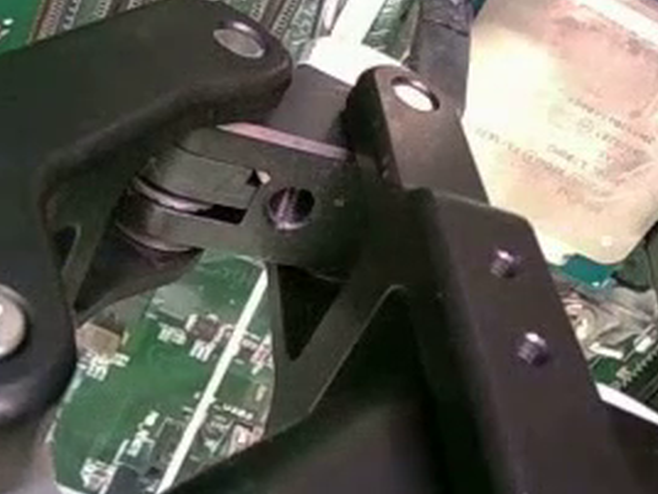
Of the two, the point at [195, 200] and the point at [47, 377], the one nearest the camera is the point at [47, 377].
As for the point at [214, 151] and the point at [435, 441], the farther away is the point at [214, 151].
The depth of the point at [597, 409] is 7 cm.
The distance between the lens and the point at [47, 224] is 8 cm.
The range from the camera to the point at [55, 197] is 8 cm.
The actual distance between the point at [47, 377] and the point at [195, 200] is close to 4 cm.
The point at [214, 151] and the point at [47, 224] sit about 3 cm from each other.
